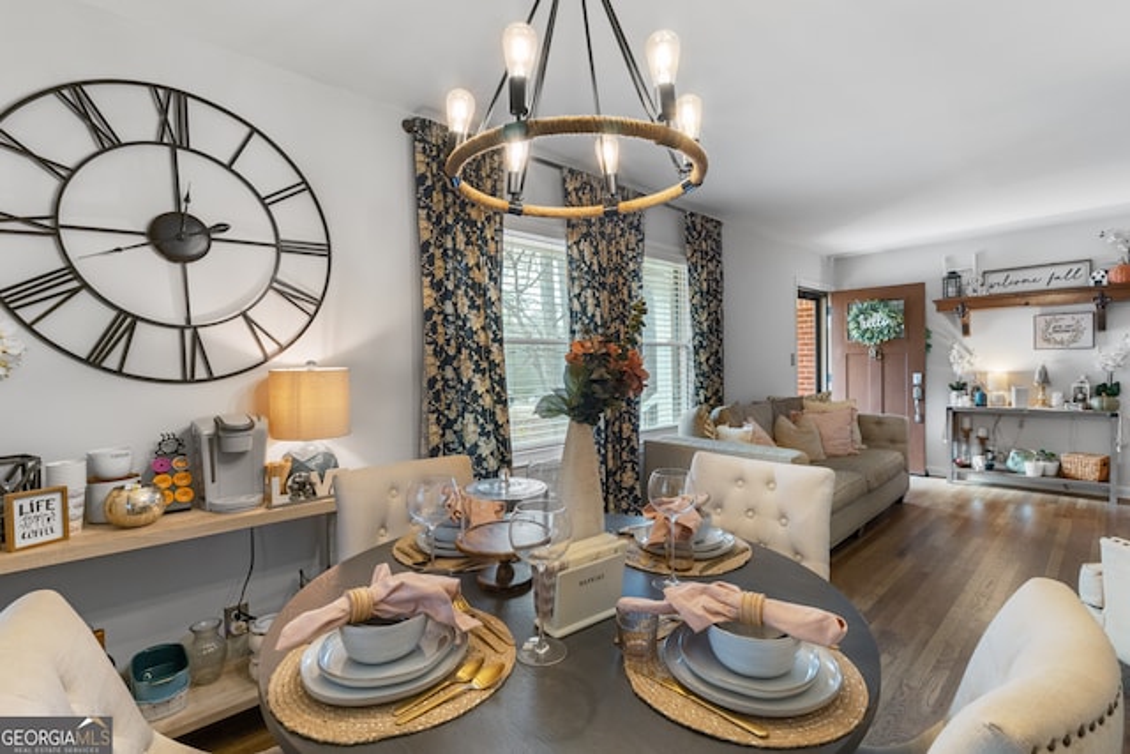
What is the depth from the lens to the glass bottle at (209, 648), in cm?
193.3
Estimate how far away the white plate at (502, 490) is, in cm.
205.1
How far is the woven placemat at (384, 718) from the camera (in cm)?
78.7
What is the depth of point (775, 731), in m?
0.770
